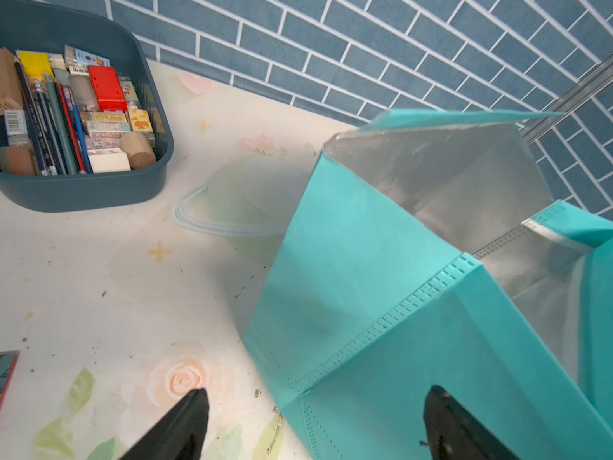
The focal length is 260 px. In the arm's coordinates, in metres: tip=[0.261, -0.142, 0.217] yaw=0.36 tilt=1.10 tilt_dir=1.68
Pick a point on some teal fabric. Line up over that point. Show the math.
Teal fabric: at (384, 316)
Going straight down, the gripper lands at: (222, 412)
Gap right in the image: about 0.038 m
Gap up in the image: about 0.032 m
Image right, in the arm's axes = (cos(yaw), sin(yaw)) = (cos(0.36), sin(0.36)) = (0.936, 0.352)
Image up, in the arm's axes = (-sin(yaw), cos(yaw)) = (-0.352, 0.936)
Move = gap right * image right + gap up * image up = 0.038 * (0.936, 0.352) + 0.032 * (-0.352, 0.936) = (0.024, 0.043) m
Goal = tip + move = (0.261, -0.142) + (0.024, 0.043) = (0.285, -0.099) m
Length of the move = sqrt(0.024^2 + 0.043^2) = 0.049 m
Lined up before the move (within 0.02 m)? 0.049 >= 0.02, so no
